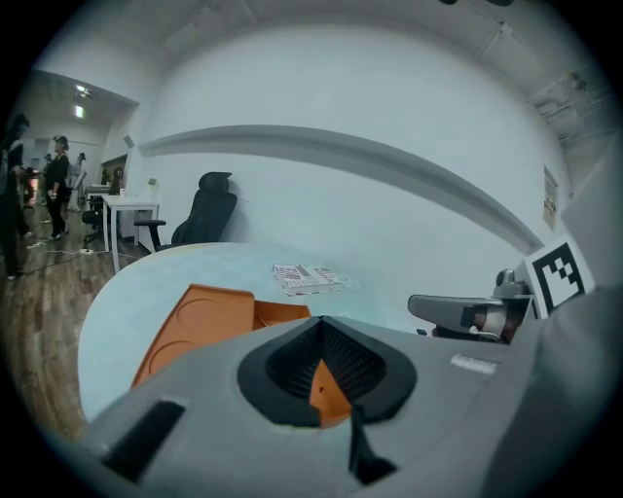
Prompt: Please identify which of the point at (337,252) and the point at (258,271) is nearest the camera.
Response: The point at (258,271)

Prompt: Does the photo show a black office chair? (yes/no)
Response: Yes

